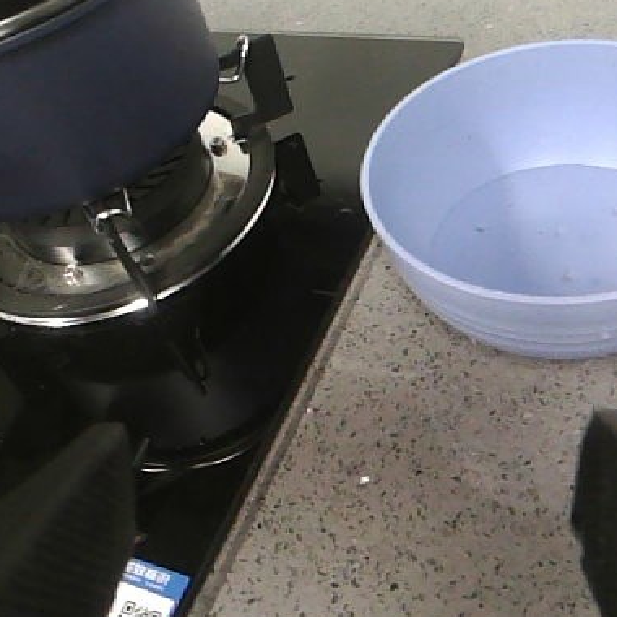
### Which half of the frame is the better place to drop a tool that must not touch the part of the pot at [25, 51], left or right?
right

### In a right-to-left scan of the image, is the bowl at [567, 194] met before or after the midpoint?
before

